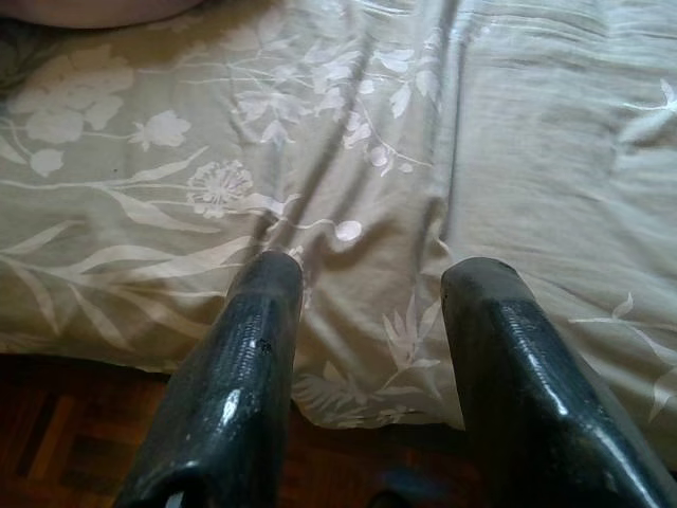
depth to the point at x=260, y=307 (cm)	7.1
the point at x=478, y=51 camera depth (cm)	40.6
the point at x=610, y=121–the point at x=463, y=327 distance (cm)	37.7
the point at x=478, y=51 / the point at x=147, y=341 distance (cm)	39.5
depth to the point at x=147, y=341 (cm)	33.6
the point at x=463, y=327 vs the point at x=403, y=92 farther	point at x=403, y=92
